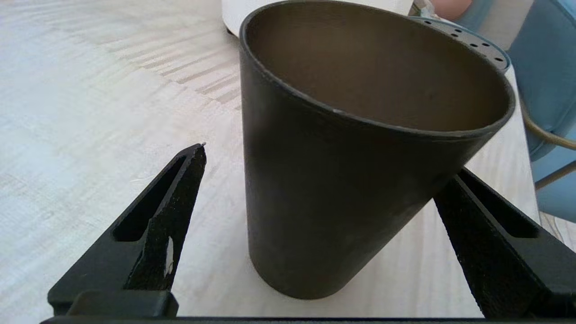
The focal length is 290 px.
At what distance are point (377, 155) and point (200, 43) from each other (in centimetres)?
32.3

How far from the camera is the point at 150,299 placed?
3.00 inches

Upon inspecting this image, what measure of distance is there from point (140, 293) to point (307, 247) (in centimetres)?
5.6

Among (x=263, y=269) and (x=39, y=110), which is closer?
(x=263, y=269)

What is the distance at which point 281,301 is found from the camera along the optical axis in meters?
0.147

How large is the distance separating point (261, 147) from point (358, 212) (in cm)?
4.1

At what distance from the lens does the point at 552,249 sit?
0.306 ft

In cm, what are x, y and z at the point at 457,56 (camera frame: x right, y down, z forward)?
(7.4, -4.8, 12.8)

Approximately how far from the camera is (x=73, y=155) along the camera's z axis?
7.76 inches

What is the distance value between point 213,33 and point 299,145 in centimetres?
33.7

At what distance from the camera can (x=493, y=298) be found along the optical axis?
4.02 inches

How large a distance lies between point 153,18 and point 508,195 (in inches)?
17.13

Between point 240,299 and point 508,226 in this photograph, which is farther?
point 240,299

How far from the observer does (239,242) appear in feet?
0.551

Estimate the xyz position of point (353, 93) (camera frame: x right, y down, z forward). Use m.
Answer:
(0.036, -0.041, 0.165)

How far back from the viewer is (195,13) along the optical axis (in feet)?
1.318

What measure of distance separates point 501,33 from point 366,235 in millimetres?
1335

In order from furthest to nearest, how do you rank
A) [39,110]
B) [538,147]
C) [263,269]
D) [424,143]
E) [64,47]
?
[538,147] > [64,47] > [39,110] > [263,269] > [424,143]

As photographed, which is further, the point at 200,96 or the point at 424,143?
the point at 200,96

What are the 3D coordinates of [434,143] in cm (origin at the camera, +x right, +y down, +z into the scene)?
(4.0, -0.6, 8.0)

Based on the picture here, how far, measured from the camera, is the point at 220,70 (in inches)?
12.09

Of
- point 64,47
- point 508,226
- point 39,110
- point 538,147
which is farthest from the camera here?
point 538,147

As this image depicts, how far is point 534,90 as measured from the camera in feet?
2.377
